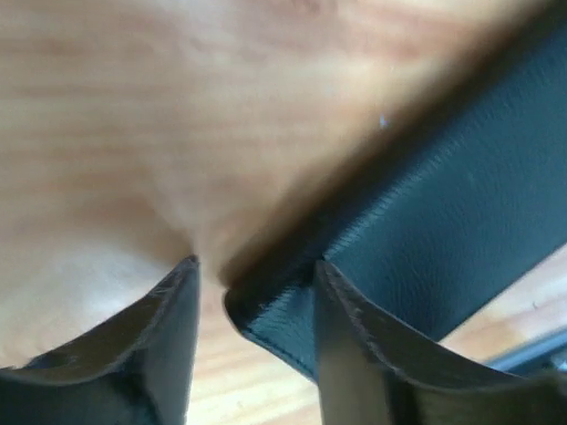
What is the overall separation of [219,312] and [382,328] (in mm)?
94

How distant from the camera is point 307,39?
0.392 ft

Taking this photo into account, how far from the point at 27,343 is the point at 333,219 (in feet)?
0.334

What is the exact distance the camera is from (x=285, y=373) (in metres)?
0.236

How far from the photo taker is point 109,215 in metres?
0.122

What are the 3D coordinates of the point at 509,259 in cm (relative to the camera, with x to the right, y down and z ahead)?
(10.4, 2.2, 22.5)

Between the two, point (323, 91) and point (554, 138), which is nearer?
point (323, 91)

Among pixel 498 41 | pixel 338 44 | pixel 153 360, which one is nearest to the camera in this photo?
pixel 153 360

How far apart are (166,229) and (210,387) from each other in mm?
102

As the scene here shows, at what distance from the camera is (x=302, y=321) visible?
17.6 cm

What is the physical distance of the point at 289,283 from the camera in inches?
6.44

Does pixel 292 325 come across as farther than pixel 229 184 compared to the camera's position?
Yes

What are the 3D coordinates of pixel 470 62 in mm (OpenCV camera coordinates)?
(60, -48, 157)

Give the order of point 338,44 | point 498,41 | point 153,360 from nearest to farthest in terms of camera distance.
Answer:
1. point 153,360
2. point 338,44
3. point 498,41

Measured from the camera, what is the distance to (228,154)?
0.426 feet

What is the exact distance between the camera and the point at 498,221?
202 millimetres

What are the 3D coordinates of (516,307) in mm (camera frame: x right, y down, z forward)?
(173, 71, 363)

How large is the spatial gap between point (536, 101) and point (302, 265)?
9.8cm

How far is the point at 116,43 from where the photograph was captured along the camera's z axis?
96mm

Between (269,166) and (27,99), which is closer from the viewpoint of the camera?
(27,99)

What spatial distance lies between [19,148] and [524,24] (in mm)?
155

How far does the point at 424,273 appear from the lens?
0.647 ft

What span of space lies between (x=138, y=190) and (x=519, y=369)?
474 mm
